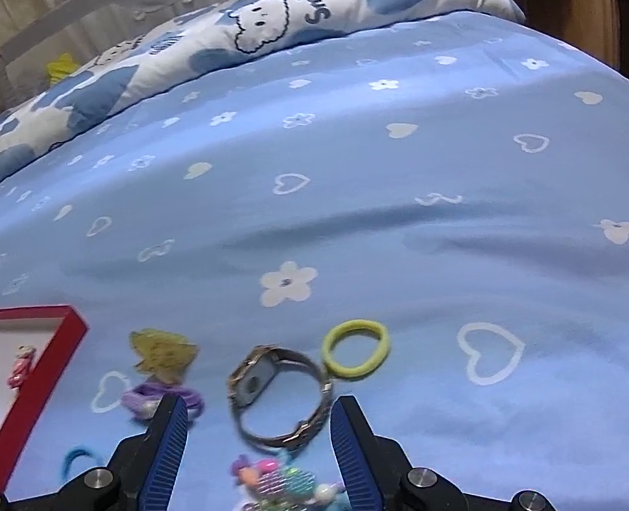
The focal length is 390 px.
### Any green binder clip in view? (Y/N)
N

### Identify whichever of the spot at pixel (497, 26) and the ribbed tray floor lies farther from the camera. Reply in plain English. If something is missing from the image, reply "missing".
missing

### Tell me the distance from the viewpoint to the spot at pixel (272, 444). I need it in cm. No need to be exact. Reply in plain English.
The distance between the lens and the spot at pixel (272, 444) is 18 cm.

